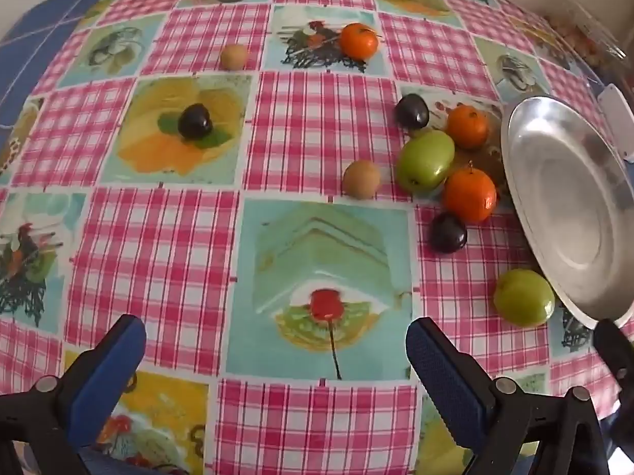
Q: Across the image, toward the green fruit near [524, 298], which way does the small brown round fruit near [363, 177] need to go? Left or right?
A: right
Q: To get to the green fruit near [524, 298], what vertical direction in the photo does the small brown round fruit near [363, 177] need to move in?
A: down
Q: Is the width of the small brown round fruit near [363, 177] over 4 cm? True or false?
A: false
